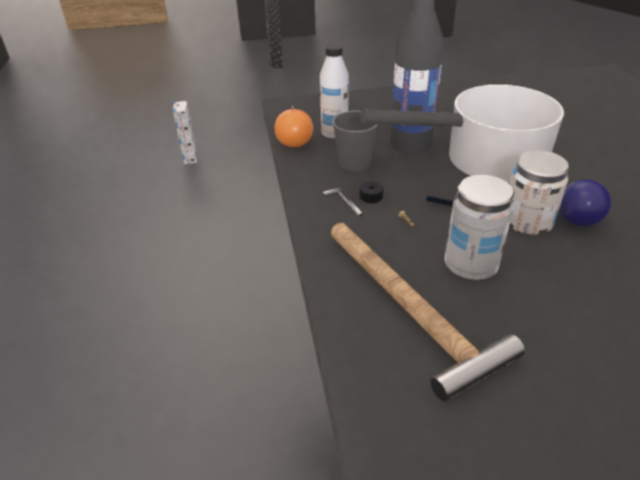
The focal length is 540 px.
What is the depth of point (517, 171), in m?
0.737
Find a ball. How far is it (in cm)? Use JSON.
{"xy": [585, 203], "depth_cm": 74.0}
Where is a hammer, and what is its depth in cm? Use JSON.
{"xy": [434, 324], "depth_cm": 61.4}
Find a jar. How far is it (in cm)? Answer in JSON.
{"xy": [537, 191], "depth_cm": 72.0}
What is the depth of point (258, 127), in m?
2.424
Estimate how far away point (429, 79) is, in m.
0.873
